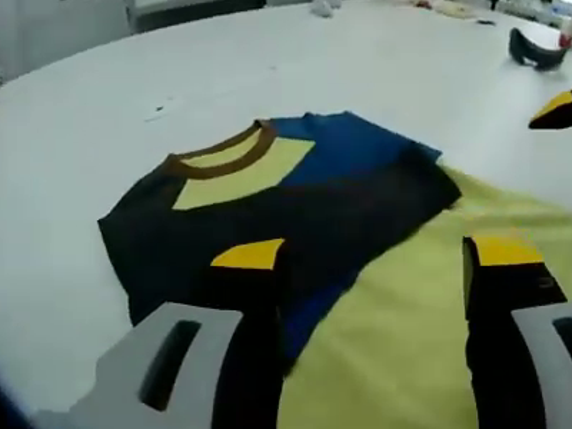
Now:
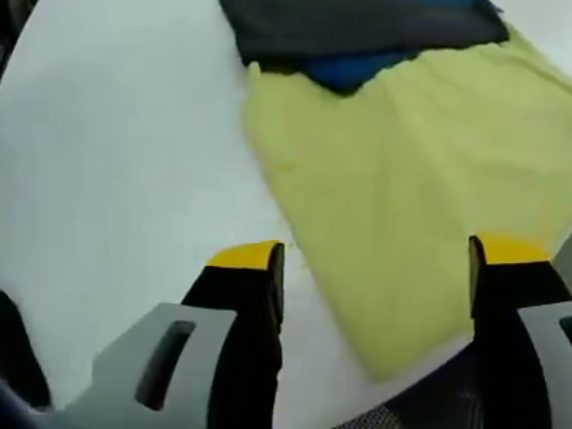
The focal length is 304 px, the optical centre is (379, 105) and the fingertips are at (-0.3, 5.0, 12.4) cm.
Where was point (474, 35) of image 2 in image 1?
[416, 210]
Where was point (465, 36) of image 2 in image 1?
[406, 218]
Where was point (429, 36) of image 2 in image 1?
[362, 240]
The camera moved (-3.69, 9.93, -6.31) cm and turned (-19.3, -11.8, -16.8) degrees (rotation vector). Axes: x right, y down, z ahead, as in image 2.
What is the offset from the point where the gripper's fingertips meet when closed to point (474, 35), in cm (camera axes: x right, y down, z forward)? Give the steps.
In image 1: (416, 210)
Lens distortion: too large to triangulate
Depth by eye ≈ 32.9 cm
Right of the camera ≈ 10.8 cm
Down from the camera ≈ -8.1 cm
From the fingertips = (right, down, depth) − fingertips = (10.8, -8.1, 32.9) − (-0.3, 5.0, 12.4) = (11.1, -13.1, 20.5) cm
If I closed now, would that point be between the fingertips? no
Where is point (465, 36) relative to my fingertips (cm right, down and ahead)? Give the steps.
In image 1: (406, 218)
Lens distortion: too large to triangulate
Depth by eye ≈ 32.3 cm
Right of the camera ≈ 9.6 cm
Down from the camera ≈ -7.7 cm
From the fingertips = (right, down, depth) − fingertips = (9.6, -7.7, 32.3) − (-0.3, 5.0, 12.4) = (9.9, -12.7, 19.9) cm
If I closed now, would that point be between the fingertips? no
